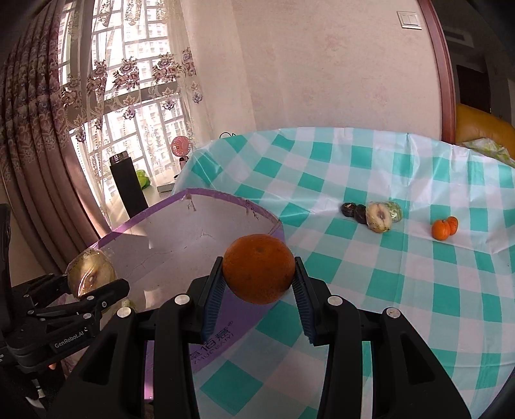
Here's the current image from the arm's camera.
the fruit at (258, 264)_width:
0.04 meters
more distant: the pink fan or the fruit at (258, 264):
the pink fan
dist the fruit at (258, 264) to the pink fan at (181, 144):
0.77 meters
